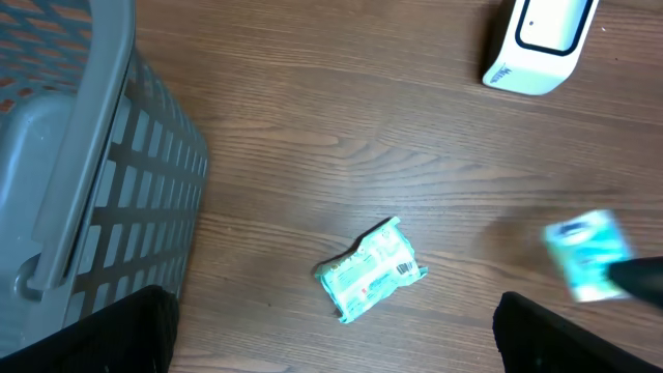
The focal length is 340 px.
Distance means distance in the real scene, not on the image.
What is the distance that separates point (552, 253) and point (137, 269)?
0.458m

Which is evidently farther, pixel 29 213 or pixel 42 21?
pixel 29 213

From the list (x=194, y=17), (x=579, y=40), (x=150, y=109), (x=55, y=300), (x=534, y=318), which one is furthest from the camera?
(x=194, y=17)

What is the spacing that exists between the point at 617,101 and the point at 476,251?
0.284 meters

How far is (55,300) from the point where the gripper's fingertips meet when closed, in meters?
0.133

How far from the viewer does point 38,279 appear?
13.0 centimetres

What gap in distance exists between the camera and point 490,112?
0.439 m

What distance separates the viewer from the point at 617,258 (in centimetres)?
29.4

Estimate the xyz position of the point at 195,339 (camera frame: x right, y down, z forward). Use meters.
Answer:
(-0.165, 0.180, 0.398)

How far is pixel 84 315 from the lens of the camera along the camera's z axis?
0.592ft

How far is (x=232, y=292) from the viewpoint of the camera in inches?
15.93

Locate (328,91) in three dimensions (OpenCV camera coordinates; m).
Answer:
(-0.006, -0.124, 0.433)

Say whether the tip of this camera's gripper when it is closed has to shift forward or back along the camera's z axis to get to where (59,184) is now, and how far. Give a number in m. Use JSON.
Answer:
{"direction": "forward", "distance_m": 0.038}

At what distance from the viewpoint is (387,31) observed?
0.444 m

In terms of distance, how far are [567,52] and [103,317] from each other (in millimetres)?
476

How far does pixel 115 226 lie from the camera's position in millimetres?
196

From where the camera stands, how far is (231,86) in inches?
16.89

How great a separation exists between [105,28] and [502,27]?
423mm

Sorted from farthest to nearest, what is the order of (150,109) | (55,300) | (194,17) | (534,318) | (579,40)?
(194,17), (579,40), (150,109), (55,300), (534,318)

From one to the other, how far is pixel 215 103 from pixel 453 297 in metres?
0.384

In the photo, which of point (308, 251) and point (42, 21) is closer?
point (42, 21)

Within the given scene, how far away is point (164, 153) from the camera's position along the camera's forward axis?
25.0cm

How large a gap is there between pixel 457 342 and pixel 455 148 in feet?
0.790

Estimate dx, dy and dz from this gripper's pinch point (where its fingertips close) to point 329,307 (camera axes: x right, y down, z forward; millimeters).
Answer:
(-4, 111, 312)

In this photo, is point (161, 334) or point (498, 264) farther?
point (498, 264)

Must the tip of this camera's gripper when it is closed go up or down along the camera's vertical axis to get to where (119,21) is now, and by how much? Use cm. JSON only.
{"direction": "up", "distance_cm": 10.3}

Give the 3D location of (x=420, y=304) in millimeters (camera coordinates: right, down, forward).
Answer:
(106, 143, 412)
